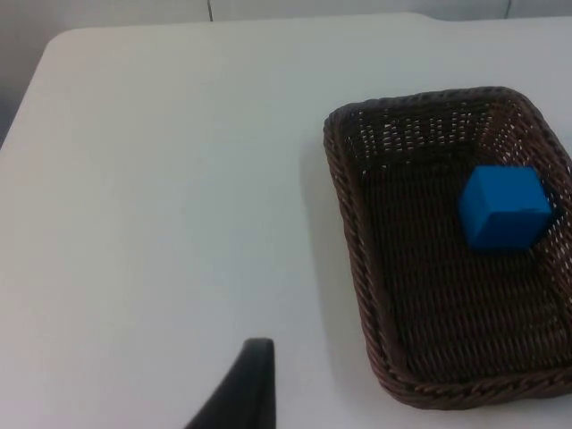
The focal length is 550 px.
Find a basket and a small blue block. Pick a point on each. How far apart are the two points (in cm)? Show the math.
Basket: pixel (467, 330), depth ≈ 42.1 cm
Small blue block: pixel (505, 212), depth ≈ 42.5 cm
Gap across the image ≈ 9.5 cm
Depth gap = 42.5 − 42.1 = 0.4 cm
Total distance = √(gap across the image² + depth gap²) = √(9.5² + 0.4²) = 9.5 cm
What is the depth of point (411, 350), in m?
0.411
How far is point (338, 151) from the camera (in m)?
0.472
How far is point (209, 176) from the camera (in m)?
0.548
